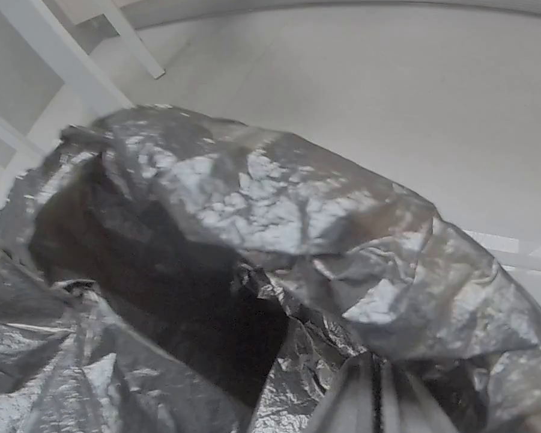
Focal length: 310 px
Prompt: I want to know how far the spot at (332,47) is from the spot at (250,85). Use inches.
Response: 6.0 inches

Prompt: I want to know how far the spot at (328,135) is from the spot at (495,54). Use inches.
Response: 11.2 inches

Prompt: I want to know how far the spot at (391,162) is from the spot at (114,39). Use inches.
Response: 40.2 inches

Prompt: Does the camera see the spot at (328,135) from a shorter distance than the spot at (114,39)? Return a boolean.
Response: True

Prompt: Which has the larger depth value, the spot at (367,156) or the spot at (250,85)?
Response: The spot at (250,85)

